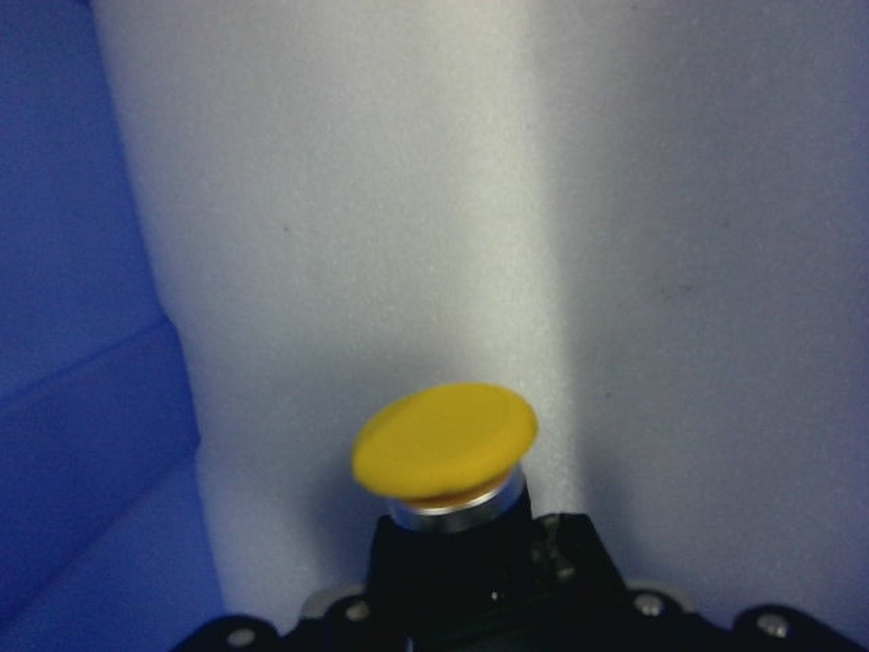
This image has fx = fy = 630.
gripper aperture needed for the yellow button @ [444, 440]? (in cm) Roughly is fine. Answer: 4
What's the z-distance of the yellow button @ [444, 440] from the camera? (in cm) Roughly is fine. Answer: 13
